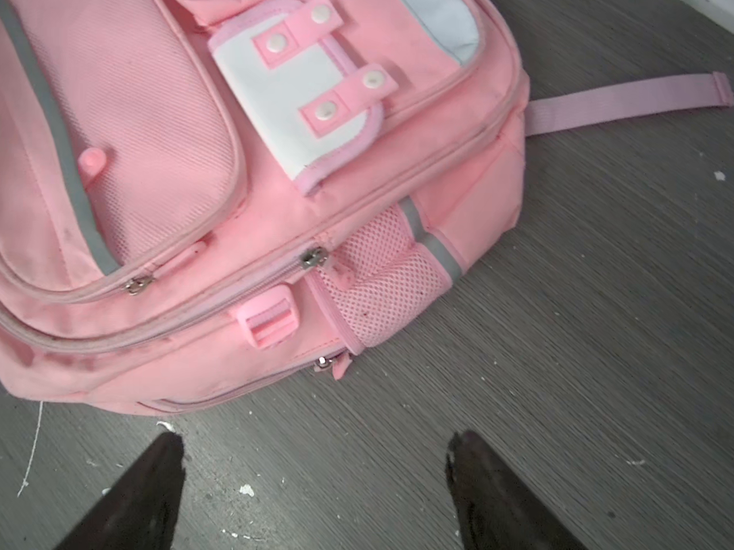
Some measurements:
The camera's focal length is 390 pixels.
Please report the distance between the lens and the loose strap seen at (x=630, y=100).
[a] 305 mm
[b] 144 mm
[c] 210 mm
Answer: a
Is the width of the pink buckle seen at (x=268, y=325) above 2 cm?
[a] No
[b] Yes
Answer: b
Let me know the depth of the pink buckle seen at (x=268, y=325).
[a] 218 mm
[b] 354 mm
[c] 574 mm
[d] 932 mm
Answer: a
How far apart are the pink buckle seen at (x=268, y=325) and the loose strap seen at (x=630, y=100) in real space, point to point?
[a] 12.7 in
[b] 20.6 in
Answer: a
